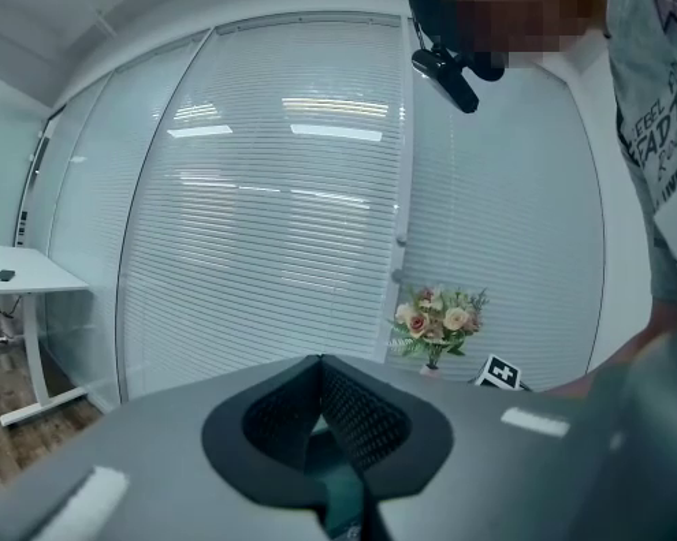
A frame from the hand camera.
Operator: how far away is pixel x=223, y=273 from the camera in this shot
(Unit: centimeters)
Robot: 63.5 cm
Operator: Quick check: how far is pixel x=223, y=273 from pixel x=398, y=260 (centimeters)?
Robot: 56.6 cm
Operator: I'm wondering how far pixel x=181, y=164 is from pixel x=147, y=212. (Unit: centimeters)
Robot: 25.5 cm
